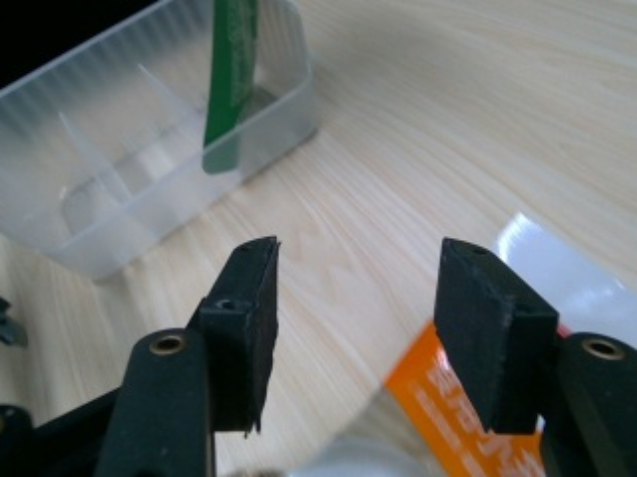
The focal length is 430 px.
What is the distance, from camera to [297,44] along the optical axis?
0.317 metres

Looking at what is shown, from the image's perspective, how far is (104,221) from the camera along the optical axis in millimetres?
271

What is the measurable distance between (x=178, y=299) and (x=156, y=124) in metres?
0.190

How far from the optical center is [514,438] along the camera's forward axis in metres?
0.159

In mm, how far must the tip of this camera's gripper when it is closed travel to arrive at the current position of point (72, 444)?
71

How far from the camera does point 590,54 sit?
331 millimetres

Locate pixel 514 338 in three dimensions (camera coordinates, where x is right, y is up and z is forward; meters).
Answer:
(0.032, -0.016, 0.070)

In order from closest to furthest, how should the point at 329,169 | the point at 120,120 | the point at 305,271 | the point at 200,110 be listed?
the point at 305,271 → the point at 329,169 → the point at 120,120 → the point at 200,110

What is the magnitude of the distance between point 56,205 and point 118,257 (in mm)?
114

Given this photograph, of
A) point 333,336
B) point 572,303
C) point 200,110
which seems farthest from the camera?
point 200,110

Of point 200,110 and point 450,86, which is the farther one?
point 200,110

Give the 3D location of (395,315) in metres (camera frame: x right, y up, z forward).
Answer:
(0.043, -0.043, 0.243)

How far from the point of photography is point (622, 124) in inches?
11.19

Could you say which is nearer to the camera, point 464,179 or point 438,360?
point 438,360

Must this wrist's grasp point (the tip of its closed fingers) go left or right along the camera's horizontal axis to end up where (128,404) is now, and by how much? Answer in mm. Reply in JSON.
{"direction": "left", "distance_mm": 32}

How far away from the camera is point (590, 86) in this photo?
0.311 meters

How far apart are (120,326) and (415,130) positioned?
0.251 meters

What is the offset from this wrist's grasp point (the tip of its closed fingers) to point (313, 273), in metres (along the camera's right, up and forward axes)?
(-0.011, -0.015, 0.160)

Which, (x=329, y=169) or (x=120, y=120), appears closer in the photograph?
(x=329, y=169)

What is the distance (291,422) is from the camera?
22.1 centimetres

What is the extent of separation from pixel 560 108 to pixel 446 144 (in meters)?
0.083

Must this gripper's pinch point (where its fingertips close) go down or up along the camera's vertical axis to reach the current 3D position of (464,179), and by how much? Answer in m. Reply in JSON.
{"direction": "up", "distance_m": 0.045}

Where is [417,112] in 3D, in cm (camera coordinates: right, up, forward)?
(7.7, 9.9, 33.9)

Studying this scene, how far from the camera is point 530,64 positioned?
34.0cm

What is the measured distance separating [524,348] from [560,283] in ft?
0.404

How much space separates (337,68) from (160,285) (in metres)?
0.250

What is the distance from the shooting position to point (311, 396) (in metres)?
0.227
